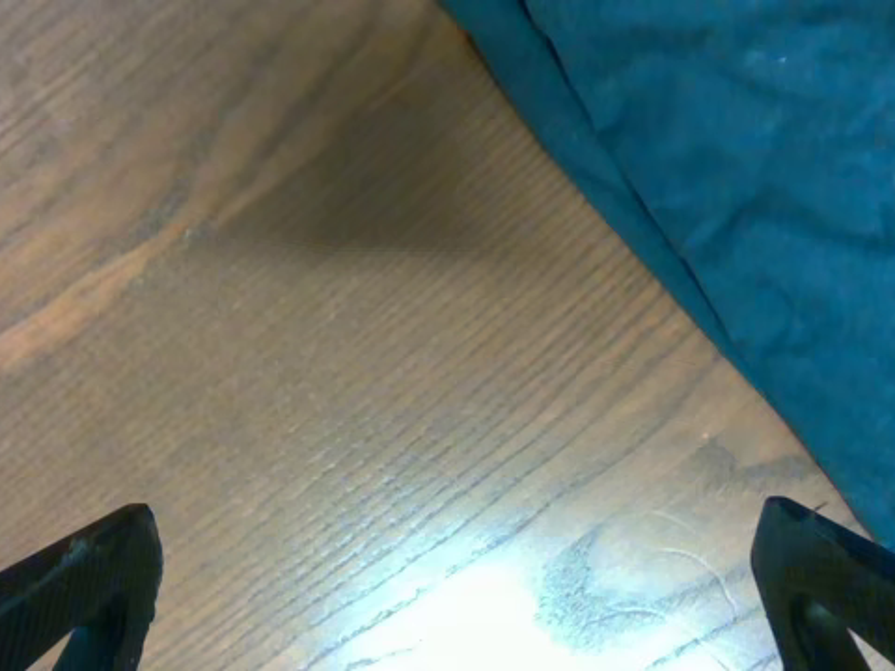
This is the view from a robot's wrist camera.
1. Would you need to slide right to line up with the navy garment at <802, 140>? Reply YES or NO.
YES
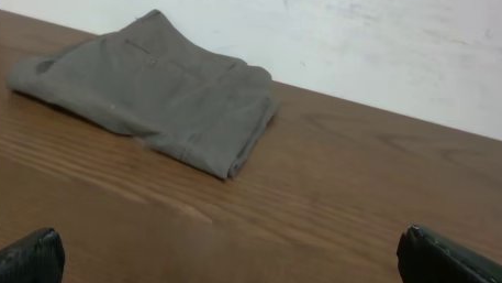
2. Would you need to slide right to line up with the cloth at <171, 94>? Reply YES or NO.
NO
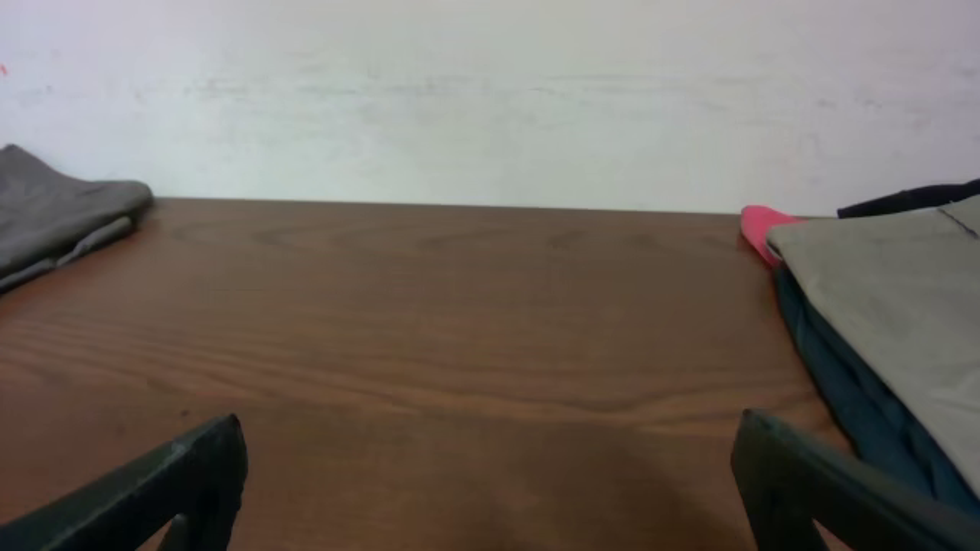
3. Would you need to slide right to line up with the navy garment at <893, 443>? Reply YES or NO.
YES
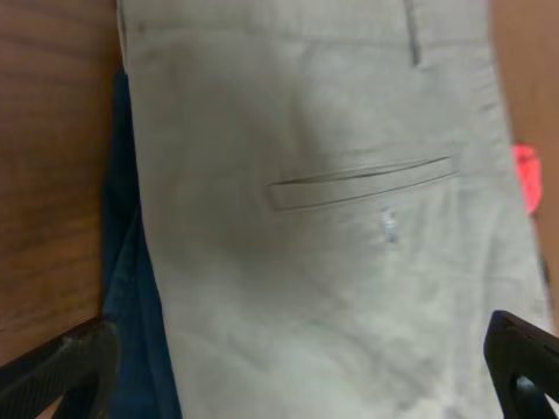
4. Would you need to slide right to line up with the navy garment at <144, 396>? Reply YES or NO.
NO
